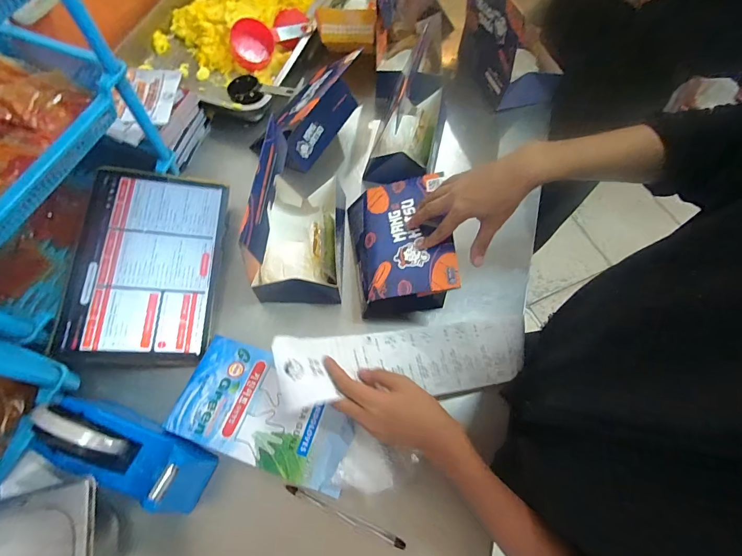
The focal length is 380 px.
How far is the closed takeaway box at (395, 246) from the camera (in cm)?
49.9
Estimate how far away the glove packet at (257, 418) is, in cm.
42.4
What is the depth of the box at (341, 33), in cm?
64.1
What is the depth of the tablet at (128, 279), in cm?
48.6
